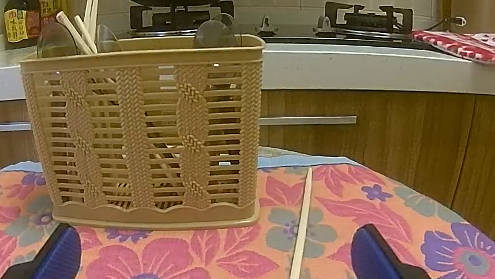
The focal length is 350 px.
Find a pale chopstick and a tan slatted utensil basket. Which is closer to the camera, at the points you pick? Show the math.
Pale chopstick: pixel (308, 181), depth ≈ 34.2 cm
Tan slatted utensil basket: pixel (148, 134), depth ≈ 25.4 cm
Comparison: 25.4 < 34.2
Answer: tan slatted utensil basket
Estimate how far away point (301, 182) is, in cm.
34.7
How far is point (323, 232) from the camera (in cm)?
27.3
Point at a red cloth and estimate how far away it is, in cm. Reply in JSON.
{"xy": [481, 48], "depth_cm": 43.7}
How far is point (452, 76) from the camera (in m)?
0.436
